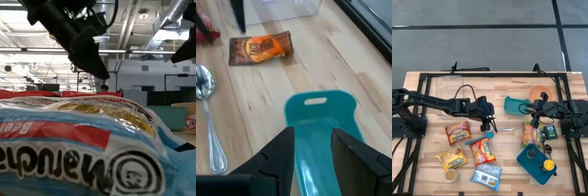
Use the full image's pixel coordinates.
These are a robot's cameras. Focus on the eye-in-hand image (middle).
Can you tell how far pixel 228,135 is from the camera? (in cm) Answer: 28.6 centimeters
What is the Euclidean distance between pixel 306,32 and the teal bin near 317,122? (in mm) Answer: 234 millimeters
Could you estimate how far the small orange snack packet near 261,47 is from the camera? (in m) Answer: 0.394 meters
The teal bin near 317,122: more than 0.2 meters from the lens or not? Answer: Yes
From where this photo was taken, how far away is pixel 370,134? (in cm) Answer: 31.7 centimeters
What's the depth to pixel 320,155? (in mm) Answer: 284 millimeters
